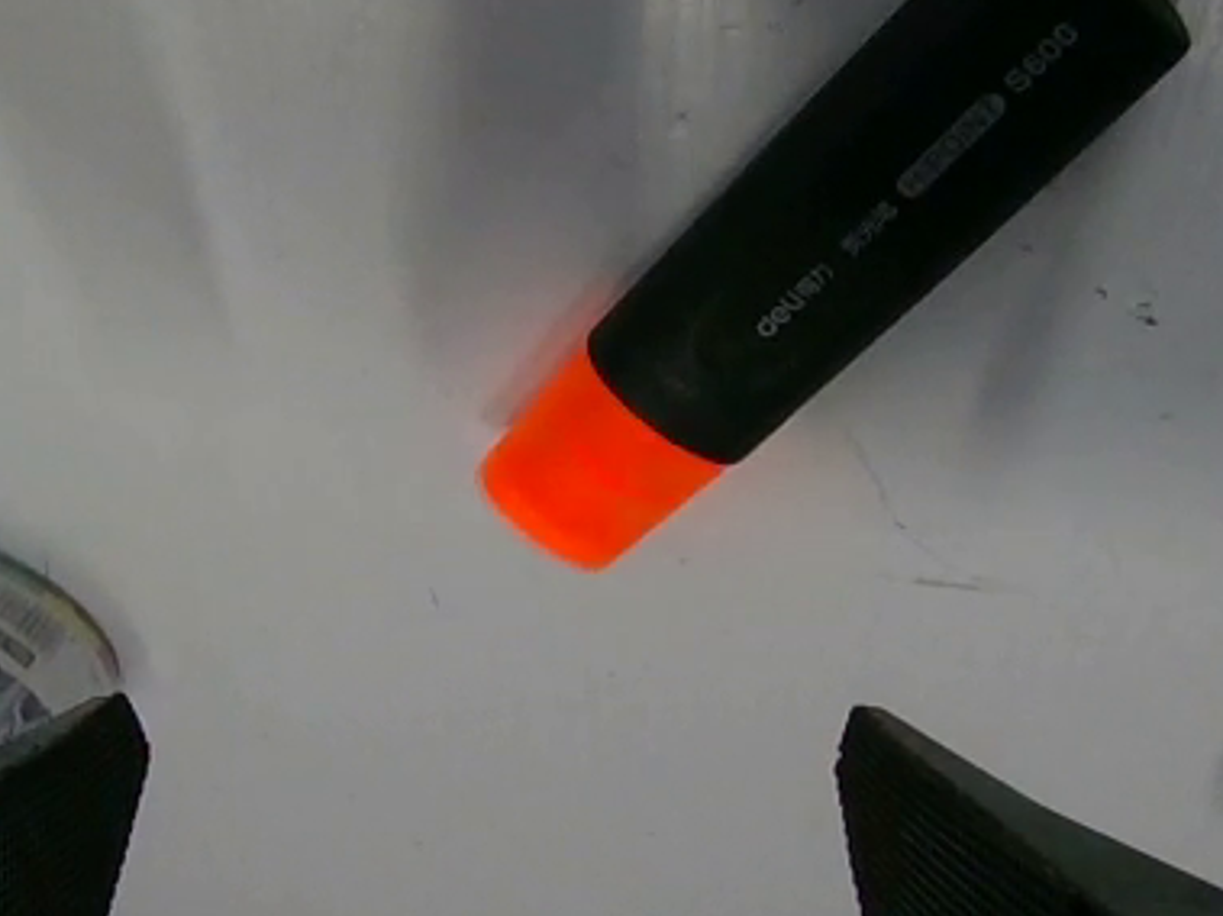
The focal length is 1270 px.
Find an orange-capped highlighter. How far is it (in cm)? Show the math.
Position in the image: (830, 220)
Edge pixels: (746, 167), (897, 318)
Apparent size = sqrt((897 - 746)^2 + (318 - 167)^2) = 214 px
True size: about 2.5 cm
Depth = focal length * true size / apparent size = 1270 * 2.5 / 214 = 14.8 cm
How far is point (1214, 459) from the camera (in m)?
0.168
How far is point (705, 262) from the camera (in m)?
0.155
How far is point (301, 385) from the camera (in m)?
0.202
